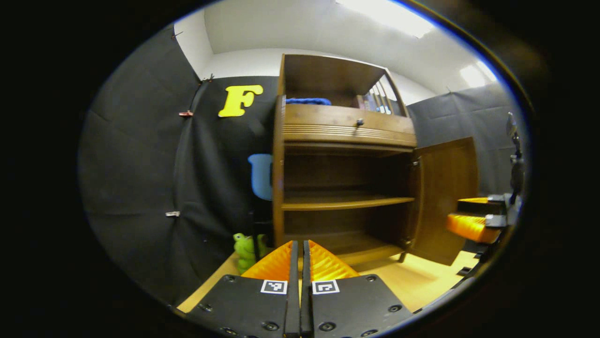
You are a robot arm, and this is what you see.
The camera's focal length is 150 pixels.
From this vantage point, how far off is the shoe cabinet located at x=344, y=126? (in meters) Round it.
0.48 meters
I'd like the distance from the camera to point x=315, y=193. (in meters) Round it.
0.68 meters
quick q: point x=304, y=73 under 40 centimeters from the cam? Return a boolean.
False
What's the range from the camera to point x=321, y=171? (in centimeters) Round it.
77 centimeters
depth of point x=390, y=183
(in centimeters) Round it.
67 centimeters
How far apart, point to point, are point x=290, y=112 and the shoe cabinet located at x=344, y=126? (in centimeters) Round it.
19 centimeters
